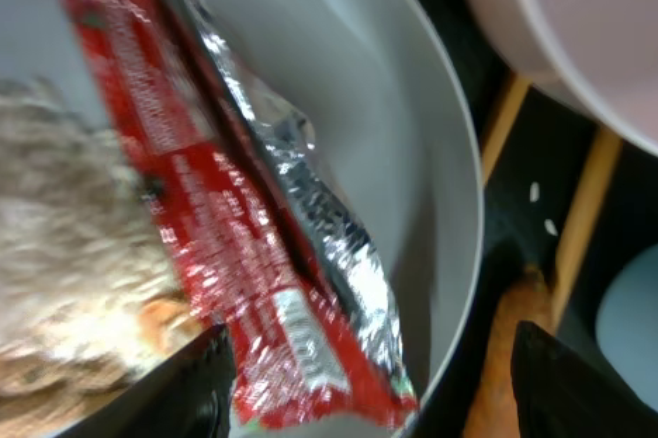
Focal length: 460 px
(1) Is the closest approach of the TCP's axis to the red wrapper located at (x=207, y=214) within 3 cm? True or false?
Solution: false
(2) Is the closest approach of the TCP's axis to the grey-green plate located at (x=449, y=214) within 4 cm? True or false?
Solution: true
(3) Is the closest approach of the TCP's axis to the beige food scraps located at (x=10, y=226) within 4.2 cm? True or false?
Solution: false
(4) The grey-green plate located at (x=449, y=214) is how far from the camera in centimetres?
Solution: I'd say 12.9 cm.
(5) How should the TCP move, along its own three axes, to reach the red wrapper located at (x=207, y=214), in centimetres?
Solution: Move 3.7 cm to the left, 2.1 cm up and 1.9 cm forward.
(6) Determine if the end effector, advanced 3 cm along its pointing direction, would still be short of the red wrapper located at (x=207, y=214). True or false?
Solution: false
